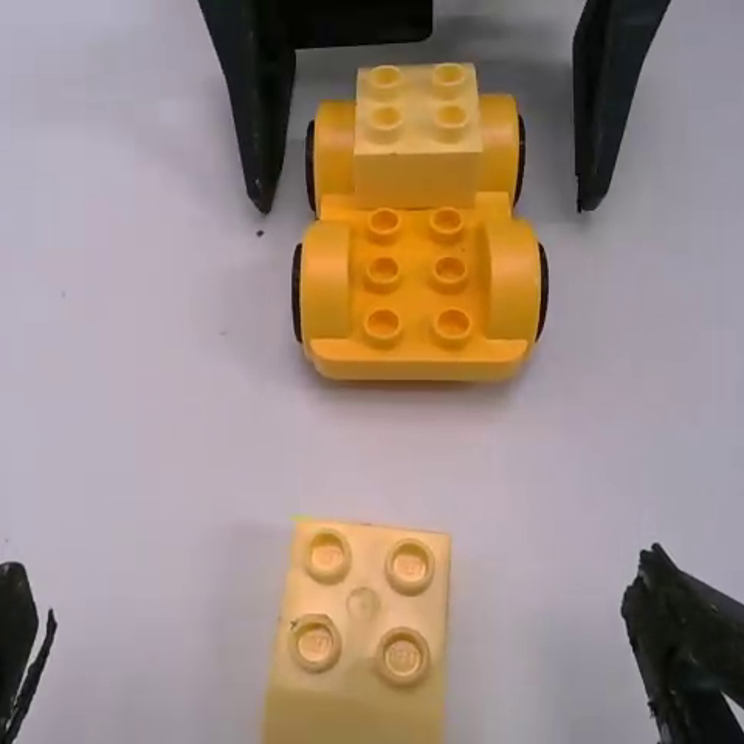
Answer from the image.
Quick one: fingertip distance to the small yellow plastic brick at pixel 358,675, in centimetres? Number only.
2.6

